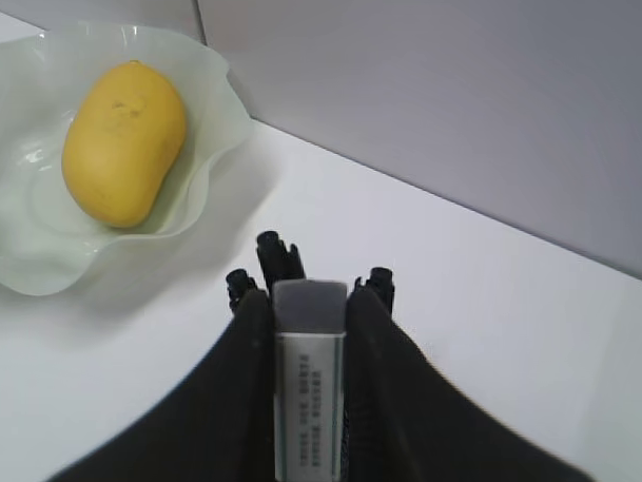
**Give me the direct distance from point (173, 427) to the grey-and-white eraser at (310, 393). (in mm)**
About 47 millimeters.

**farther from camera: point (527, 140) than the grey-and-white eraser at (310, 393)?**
Yes.

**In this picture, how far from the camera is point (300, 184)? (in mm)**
About 335 millimeters.

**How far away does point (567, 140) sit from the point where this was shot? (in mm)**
About 257 millimeters.

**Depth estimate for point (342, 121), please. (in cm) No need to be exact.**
About 34 centimeters.

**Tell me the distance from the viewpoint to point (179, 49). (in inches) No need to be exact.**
About 15 inches.

